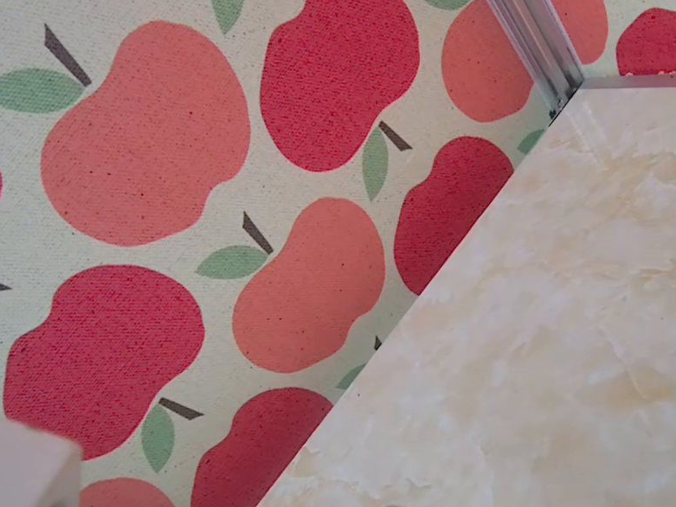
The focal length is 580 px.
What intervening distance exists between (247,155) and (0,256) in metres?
0.219

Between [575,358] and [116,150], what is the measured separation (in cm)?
40.6

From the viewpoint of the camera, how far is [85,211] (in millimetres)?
518

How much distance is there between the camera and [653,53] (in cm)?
56.3

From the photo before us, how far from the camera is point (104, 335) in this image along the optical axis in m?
0.540

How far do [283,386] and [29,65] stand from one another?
1.144ft

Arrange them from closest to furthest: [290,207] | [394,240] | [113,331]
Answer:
[113,331] → [290,207] → [394,240]

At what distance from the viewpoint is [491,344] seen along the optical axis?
1.560 feet

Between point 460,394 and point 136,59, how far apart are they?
374 millimetres

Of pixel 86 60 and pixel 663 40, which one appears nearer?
pixel 86 60

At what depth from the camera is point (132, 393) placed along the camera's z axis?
56.0 cm

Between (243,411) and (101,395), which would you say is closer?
(101,395)

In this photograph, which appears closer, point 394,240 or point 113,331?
point 113,331

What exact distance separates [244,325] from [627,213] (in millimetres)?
369

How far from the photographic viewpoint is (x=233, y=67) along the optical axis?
0.549 m

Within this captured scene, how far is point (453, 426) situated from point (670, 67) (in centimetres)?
39.6

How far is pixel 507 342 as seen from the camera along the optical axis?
463mm

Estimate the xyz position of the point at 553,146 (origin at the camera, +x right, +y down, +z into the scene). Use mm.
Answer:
(223, -100, 589)

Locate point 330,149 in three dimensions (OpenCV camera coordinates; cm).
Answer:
(-0.4, -9.5, 59.7)

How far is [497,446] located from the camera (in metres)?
0.406

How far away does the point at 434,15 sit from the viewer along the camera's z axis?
2.036 feet

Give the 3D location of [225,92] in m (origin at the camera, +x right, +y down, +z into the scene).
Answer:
(-0.097, -0.132, 0.548)

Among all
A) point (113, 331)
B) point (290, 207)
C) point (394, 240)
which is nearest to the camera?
point (113, 331)
